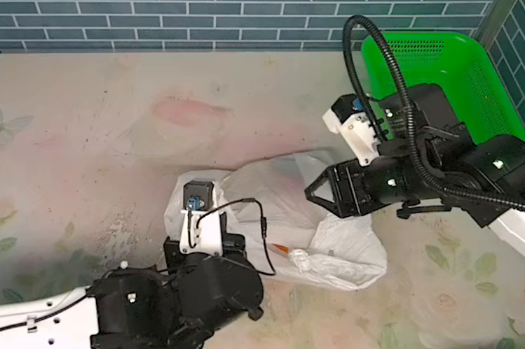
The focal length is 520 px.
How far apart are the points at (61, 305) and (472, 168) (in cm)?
40.7
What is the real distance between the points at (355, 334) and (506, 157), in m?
0.477
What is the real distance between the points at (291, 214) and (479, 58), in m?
0.590
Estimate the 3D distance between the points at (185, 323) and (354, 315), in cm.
45.7
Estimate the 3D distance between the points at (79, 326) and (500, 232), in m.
0.405
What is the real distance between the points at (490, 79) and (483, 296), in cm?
45.0
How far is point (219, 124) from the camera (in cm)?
111.5
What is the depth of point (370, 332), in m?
0.838
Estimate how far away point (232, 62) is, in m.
1.228
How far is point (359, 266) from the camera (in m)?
0.739
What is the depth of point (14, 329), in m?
0.458
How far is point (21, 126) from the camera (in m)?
1.100
